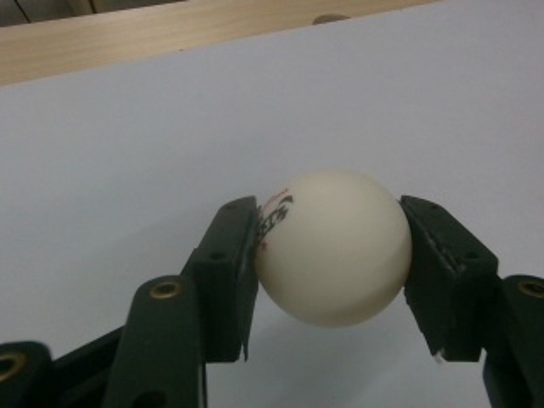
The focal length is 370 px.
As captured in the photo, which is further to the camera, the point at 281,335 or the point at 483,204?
the point at 483,204

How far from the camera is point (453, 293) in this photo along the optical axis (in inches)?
2.43

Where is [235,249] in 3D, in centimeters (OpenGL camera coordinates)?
(-0.7, -0.9, -7.6)

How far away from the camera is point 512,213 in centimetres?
19.4

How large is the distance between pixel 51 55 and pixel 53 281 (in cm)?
19.5

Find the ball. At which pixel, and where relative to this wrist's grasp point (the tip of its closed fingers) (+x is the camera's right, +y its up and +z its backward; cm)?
(332, 247), offset (-0.5, -0.1, 4.4)

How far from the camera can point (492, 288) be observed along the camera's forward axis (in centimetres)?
6.2

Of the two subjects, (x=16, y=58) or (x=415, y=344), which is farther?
(x=16, y=58)

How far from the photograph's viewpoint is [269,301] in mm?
156

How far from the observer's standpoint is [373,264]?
70 mm

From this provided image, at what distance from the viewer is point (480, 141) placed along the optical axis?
225mm

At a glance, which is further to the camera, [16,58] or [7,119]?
[16,58]

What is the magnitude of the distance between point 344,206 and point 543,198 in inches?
7.65

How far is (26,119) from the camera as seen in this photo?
0.205 m

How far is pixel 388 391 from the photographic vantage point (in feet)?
0.456

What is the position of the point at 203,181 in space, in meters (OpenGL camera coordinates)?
(-0.035, 0.012, -0.190)

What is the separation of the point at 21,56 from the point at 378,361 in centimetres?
30.3

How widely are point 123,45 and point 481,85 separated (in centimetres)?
27.1
